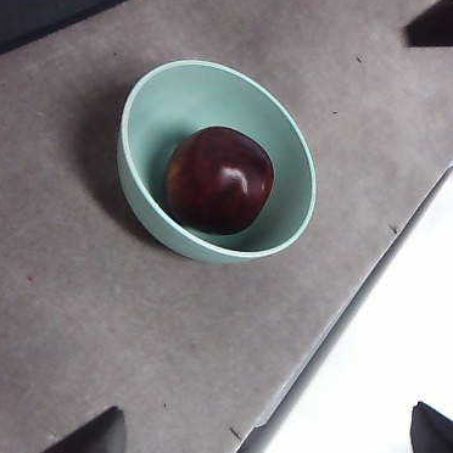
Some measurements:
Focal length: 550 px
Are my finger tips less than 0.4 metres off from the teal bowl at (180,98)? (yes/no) Yes
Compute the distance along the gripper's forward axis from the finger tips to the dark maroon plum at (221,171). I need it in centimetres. About 19.9 centimetres, forward only.
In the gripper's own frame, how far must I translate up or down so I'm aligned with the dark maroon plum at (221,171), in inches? Go 1.0 inches up.
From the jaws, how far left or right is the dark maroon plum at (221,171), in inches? Around 1.1 inches to the left.
